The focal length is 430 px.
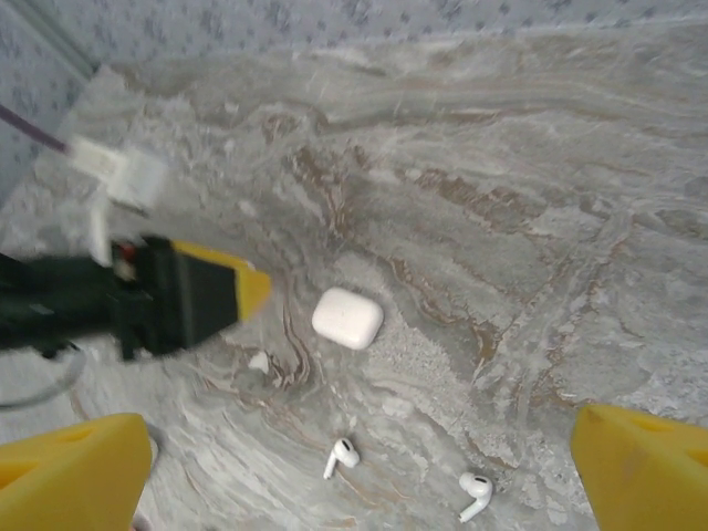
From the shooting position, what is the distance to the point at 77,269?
252mm

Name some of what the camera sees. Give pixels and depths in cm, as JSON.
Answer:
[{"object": "case", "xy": [347, 316], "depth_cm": 36.3}]

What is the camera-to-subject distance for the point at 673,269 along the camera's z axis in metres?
0.321

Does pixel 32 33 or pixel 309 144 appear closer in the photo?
pixel 309 144

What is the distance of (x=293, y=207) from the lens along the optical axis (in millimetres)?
463

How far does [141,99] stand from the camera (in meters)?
0.657

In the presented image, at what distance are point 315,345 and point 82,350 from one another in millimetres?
276

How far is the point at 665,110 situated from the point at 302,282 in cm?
36.4

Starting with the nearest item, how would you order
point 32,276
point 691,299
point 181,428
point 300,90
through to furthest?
1. point 32,276
2. point 691,299
3. point 181,428
4. point 300,90

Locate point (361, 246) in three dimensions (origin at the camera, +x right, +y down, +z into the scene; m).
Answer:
(0.005, -0.019, 0.415)

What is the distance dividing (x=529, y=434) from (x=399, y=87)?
0.383 meters

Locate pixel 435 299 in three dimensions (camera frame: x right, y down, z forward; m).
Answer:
(0.068, 0.028, 0.369)

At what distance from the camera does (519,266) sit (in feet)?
1.175

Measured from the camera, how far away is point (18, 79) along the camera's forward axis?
69.9 centimetres

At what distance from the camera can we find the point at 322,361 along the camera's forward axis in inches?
14.76

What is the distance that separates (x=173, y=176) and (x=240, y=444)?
35.1 centimetres

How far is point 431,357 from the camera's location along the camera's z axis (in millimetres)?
347

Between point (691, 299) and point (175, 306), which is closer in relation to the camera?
point (175, 306)
